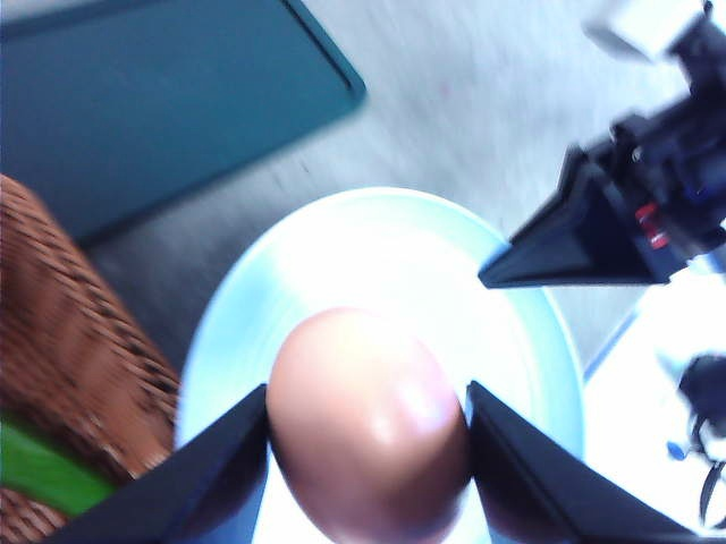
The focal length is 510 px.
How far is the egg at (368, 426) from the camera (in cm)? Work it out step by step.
True size ≈ 4.2 cm
Edges: (270, 426), (465, 426)
Size in pixels = 465 − 270 = 195 px
Distance from the camera = focal length × true size ÷ size in pixels = 510 × 4.2 ÷ 195 = 11.0 cm
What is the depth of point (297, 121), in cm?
38.5
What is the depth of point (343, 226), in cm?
23.8
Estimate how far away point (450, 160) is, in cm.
43.0
